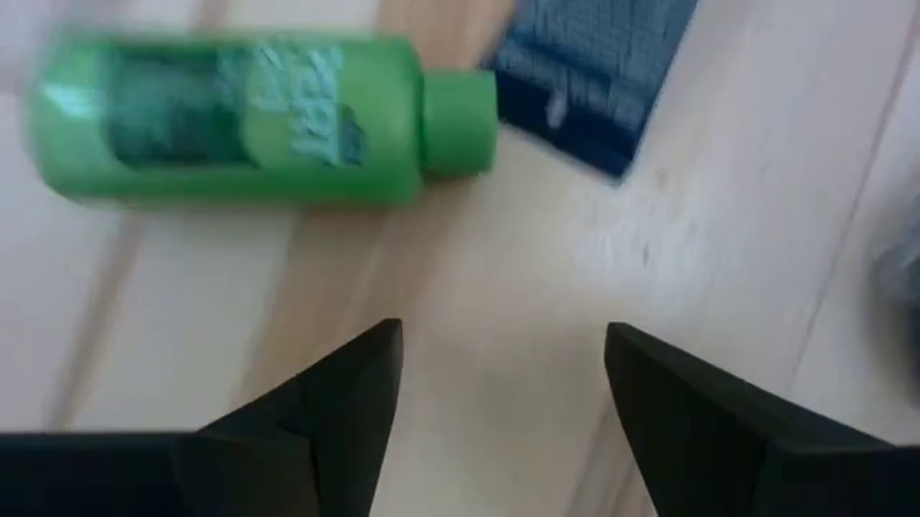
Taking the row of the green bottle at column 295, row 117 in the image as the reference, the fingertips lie below it.
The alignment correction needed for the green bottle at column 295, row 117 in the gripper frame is 1.8 inches to the left and 2.0 inches up.
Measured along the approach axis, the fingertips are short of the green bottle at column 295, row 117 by 0.2 inches.
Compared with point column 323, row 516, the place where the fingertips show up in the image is higher.
